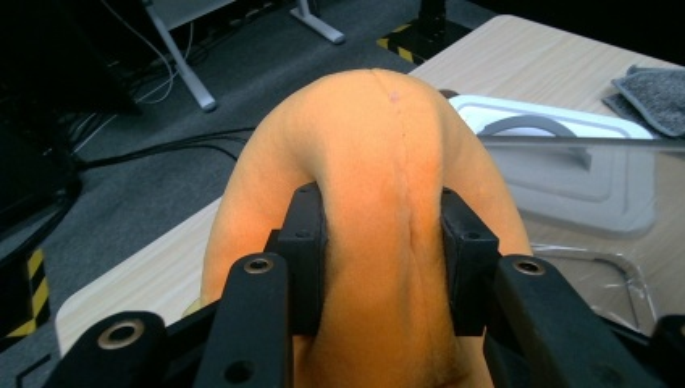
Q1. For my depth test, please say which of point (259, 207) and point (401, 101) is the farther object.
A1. point (259, 207)

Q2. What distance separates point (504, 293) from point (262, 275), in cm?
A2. 4.8

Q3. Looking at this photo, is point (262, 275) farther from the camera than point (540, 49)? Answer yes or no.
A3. no

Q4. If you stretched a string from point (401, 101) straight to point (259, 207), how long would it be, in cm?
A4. 5.9

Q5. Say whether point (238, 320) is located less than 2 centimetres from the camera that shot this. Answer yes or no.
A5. no

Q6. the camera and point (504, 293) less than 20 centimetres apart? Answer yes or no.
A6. yes

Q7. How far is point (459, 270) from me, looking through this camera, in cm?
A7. 8.0

